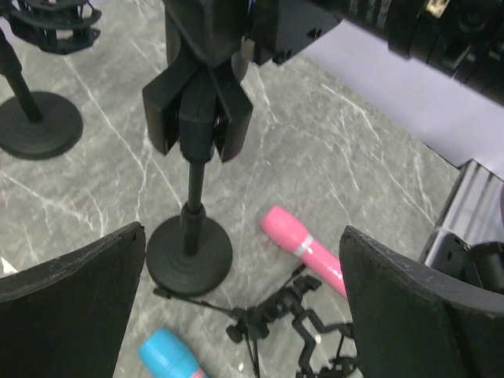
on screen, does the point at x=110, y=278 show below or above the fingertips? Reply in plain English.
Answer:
The point at x=110, y=278 appears below the fingertips in the picture.
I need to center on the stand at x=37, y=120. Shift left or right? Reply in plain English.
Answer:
Aligning the TCP with the stand at x=37, y=120 requires a shift to the left.
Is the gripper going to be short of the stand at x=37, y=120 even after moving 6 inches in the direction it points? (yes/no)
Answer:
Yes
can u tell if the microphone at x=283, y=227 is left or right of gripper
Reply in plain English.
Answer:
Relative to the end effector, the microphone at x=283, y=227 falls on the right.
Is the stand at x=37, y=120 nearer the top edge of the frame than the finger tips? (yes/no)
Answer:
Yes.
